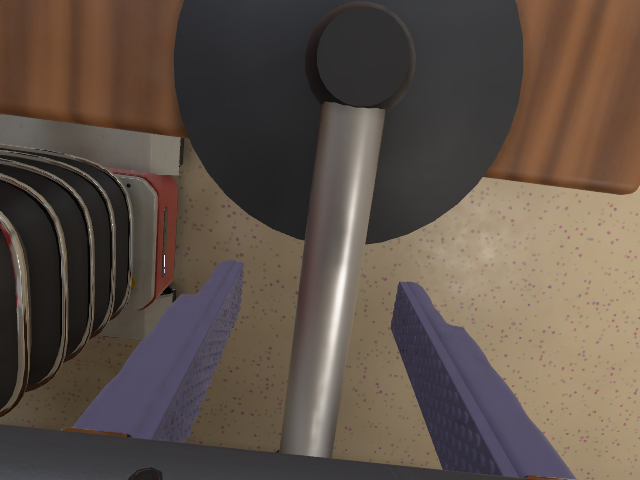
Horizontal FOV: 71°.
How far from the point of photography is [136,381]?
0.105 m

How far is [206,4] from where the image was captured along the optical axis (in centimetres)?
28.5

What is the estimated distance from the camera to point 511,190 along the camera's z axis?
3.732 ft

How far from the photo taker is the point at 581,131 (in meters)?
0.321

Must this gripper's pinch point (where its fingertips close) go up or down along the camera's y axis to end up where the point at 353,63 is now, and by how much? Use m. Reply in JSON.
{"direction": "up", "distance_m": 0.109}

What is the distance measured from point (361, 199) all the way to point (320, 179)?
0.024 m

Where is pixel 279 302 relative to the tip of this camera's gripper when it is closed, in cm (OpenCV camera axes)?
(-10.9, 14.3, 100.2)

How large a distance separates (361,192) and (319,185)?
2.2cm

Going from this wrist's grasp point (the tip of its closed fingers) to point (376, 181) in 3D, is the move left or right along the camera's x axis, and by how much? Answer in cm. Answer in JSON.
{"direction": "right", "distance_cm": 3.9}

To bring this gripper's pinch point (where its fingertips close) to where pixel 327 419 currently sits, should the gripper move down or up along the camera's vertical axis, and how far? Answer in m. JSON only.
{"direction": "down", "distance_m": 0.080}

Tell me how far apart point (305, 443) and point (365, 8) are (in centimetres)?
23.7

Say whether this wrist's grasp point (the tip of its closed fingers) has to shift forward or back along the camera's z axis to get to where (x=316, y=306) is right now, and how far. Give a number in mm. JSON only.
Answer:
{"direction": "forward", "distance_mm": 38}

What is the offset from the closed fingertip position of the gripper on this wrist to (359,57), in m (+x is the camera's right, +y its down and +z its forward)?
(0.019, -0.112, 0.004)

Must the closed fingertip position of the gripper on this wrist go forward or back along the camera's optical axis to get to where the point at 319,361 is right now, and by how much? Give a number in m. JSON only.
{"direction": "forward", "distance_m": 0.045}

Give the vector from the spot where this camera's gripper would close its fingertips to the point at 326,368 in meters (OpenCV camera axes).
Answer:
(0.004, 0.047, 0.046)

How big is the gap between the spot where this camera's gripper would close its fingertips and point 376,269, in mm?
993

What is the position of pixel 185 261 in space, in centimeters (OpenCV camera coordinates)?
(-35.4, 5.7, 117.7)

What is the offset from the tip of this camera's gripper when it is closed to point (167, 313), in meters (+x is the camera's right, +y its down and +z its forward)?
(-0.048, -0.003, -0.066)

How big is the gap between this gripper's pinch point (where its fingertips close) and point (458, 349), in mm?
79

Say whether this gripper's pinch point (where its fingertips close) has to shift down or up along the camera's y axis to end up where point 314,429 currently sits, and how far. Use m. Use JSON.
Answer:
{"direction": "down", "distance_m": 0.086}
